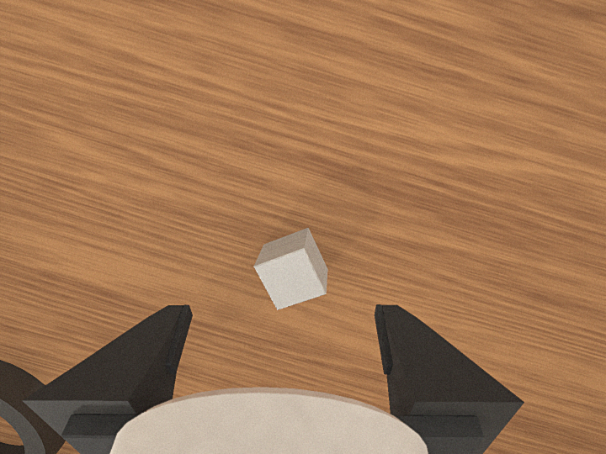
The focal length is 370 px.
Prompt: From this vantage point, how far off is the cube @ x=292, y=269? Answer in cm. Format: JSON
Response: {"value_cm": 18.7}

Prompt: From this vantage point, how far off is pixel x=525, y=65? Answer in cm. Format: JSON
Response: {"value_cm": 16.9}

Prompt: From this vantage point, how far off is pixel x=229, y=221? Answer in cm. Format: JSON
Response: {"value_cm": 21.1}

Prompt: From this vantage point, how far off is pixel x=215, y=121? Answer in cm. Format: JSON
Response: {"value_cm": 19.1}

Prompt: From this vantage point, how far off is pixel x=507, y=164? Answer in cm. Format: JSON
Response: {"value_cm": 18.5}

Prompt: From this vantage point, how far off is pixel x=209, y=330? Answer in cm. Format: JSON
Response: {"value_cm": 24.1}

